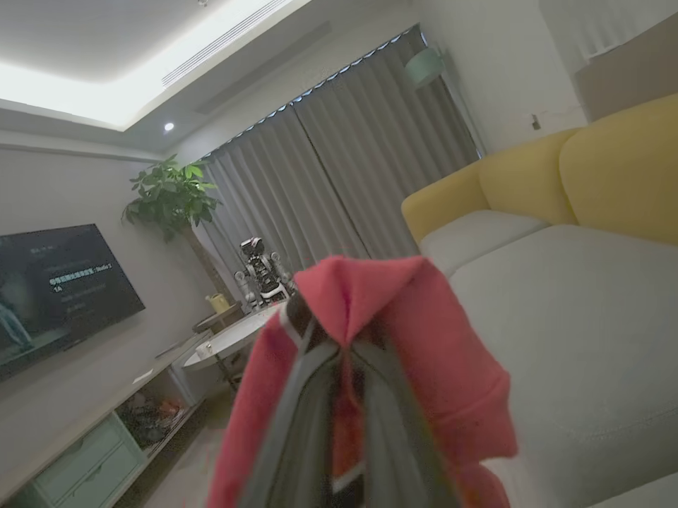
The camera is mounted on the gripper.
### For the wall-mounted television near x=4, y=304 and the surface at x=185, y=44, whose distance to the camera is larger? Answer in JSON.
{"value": "surface at x=185, y=44"}

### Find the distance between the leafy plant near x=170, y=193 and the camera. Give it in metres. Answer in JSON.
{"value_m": 2.88}

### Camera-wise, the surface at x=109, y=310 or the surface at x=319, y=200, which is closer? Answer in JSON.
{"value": "surface at x=109, y=310"}

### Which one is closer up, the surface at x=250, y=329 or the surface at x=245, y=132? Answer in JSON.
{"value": "surface at x=250, y=329"}

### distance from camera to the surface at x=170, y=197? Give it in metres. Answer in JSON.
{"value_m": 2.88}

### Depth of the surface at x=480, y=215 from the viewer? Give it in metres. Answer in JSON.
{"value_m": 2.24}

